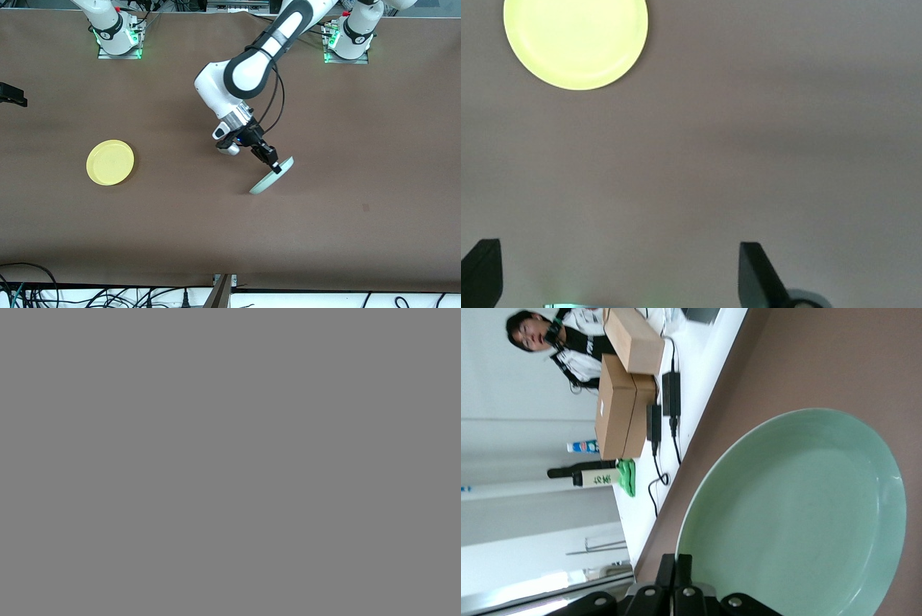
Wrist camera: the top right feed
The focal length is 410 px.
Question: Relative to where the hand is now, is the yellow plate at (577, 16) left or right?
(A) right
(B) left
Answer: (B) left

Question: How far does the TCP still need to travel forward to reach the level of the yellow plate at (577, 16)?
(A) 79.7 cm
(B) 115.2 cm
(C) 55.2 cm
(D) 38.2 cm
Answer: (D) 38.2 cm

